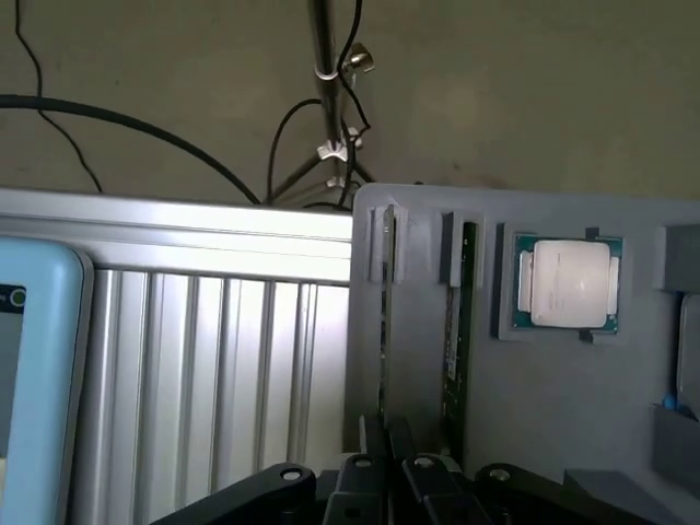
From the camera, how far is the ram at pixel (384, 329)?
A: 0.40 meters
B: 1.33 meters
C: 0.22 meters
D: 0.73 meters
C
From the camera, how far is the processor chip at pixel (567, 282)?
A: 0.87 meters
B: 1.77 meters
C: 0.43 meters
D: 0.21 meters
D
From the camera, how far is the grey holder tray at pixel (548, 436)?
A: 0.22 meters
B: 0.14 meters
A
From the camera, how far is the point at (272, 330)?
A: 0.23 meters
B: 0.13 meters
A
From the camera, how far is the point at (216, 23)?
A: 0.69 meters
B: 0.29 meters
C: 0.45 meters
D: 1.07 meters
D
